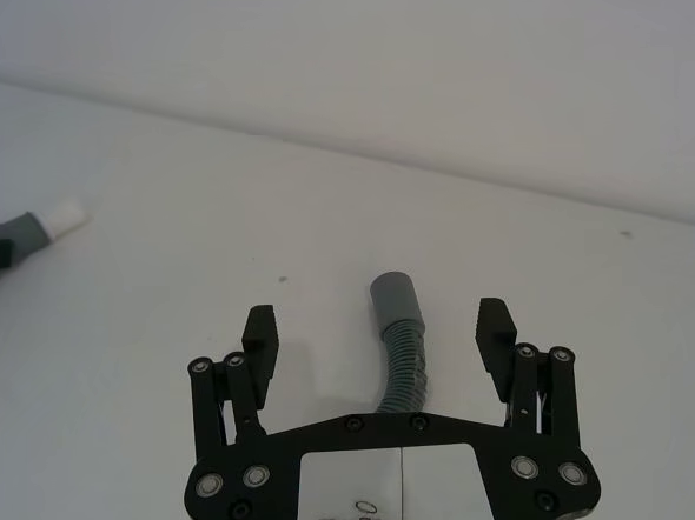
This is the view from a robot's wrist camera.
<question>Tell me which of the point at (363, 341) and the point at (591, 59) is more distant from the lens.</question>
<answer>point at (591, 59)</answer>
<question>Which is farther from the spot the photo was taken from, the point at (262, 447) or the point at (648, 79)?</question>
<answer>point at (648, 79)</answer>
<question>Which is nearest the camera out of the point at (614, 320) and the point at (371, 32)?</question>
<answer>point at (614, 320)</answer>
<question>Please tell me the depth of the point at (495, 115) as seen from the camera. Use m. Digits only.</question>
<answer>0.347</answer>
